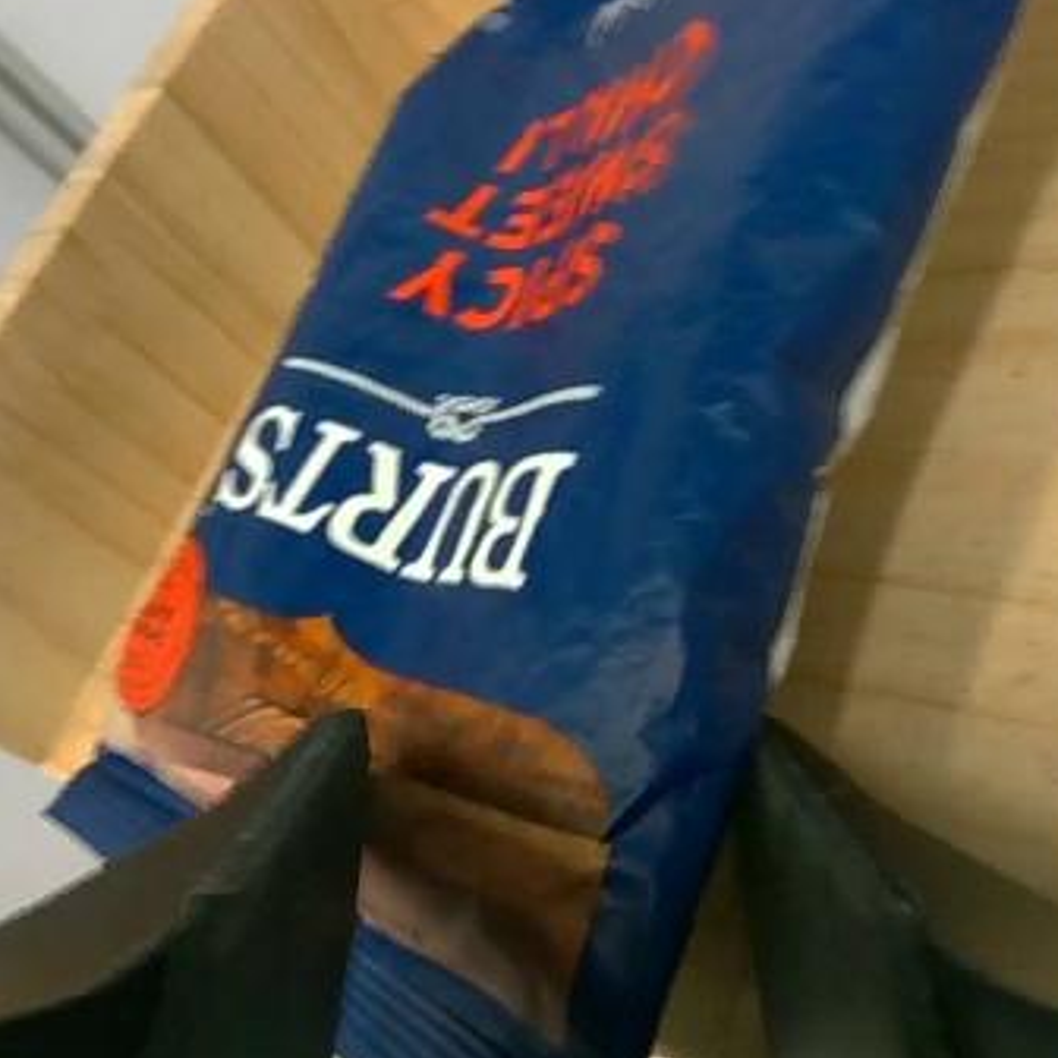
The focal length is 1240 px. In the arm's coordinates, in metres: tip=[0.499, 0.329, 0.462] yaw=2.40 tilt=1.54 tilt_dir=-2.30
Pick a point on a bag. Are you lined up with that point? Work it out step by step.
Bag: at (508, 521)
Spot straight below the gripper: (545, 740)
Offset right in the image ~ 0.005 m (measured in the arm's xy plane; from this camera angle, the point appears left of the landing spot)
Offset up in the image ~ 0.020 m
Image right, in the arm's axes = (cos(yaw), sin(yaw)) = (cos(2.40), sin(2.40)) = (-0.737, 0.675)
Image up, in the arm's axes = (-sin(yaw), cos(yaw)) = (-0.675, -0.737)
Move = offset right * image right + offset up * image up = 0.005 * (-0.737, 0.675) + 0.020 * (-0.675, -0.737) = (-0.017, -0.011) m
New position = tip + move = (0.499, 0.329) + (-0.017, -0.011) = (0.482, 0.318) m
Length of the move = sqrt((-0.017)**2 + (-0.011)**2) = 0.02025 m
Lined up (within 0.02 m)? 0.02025 >= 0.02, so no
